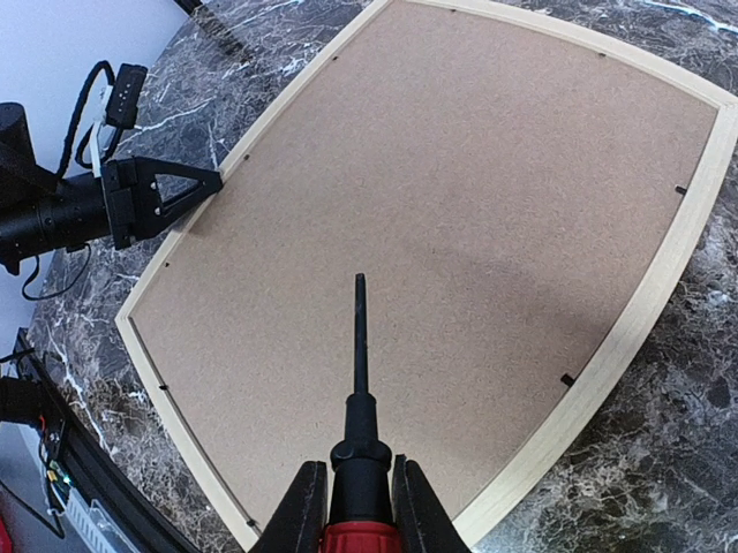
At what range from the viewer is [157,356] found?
1.070ft

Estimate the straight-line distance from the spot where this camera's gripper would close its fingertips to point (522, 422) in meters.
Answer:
0.13

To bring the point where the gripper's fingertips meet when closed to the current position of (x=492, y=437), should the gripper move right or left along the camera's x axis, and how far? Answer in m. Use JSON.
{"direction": "right", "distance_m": 0.072}

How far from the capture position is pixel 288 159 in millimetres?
326

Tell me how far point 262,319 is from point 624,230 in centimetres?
25.1

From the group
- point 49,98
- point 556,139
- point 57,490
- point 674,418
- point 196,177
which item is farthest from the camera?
point 49,98

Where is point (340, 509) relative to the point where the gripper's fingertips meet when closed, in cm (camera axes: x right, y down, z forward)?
(-0.4, -0.6, -2.5)

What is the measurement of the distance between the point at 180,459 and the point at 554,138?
1.229 ft

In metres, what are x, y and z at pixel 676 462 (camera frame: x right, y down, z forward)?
(0.171, 0.100, 0.149)

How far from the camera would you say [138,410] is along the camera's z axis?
1.054 feet

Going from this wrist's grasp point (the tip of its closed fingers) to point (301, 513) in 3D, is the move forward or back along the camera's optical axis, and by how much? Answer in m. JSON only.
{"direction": "back", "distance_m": 0.029}

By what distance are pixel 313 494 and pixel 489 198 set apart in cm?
21.3

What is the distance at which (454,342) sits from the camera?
0.22 m

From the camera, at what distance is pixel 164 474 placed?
28.6 centimetres

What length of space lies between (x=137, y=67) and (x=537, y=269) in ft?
1.06

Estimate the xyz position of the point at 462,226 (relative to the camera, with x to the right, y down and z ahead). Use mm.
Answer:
(65, -32, 241)

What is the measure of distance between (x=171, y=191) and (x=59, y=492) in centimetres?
41.0

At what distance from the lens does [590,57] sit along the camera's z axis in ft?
0.77

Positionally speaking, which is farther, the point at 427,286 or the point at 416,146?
the point at 416,146

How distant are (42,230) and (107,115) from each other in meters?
0.10

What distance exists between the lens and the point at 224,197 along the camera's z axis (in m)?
0.35

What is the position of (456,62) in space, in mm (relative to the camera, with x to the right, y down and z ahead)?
(80, -176, 285)

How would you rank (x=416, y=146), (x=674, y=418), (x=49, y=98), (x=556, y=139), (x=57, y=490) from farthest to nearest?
(x=49, y=98)
(x=57, y=490)
(x=416, y=146)
(x=556, y=139)
(x=674, y=418)

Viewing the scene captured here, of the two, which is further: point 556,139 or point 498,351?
point 556,139

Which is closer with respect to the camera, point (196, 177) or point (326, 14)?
point (196, 177)

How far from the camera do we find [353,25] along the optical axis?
35.7 centimetres

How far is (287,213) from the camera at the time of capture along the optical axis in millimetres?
306
